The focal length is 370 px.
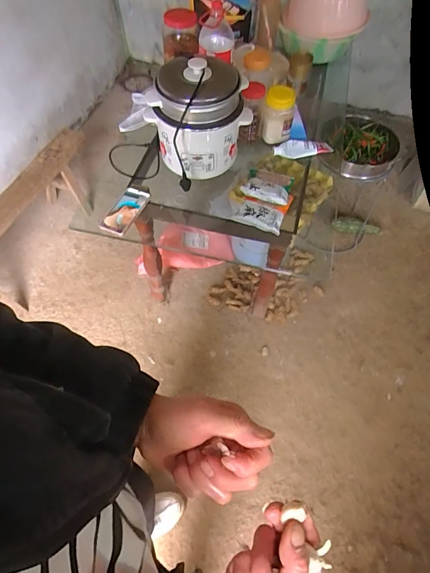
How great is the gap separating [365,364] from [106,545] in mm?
1346

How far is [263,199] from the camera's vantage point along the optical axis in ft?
3.323

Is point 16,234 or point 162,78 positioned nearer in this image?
point 162,78

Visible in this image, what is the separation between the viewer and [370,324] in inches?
60.07

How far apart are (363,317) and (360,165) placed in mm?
617

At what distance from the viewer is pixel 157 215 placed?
3.518 feet

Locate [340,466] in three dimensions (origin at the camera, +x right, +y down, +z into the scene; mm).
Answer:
(425, 609, 1234)

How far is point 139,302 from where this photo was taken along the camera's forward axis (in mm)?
1532

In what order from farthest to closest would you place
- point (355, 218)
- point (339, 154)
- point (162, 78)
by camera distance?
point (355, 218) > point (339, 154) > point (162, 78)

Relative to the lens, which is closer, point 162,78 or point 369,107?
point 162,78

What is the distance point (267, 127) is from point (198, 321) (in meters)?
0.739

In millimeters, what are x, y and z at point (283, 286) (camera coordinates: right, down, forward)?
(299, -1, 1589)

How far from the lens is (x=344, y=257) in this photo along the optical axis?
5.525 feet

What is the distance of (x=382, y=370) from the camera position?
1.416 meters

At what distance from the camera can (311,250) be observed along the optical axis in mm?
1680

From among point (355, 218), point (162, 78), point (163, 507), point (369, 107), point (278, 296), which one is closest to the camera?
point (162, 78)

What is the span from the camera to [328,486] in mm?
1200

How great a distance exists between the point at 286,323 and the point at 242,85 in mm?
893

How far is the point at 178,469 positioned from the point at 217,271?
1.293m

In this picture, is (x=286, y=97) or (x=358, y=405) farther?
(x=358, y=405)

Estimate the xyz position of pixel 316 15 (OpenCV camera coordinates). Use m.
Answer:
(0.389, -1.043, 1.407)

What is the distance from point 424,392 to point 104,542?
1.413m

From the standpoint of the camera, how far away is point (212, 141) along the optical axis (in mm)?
957
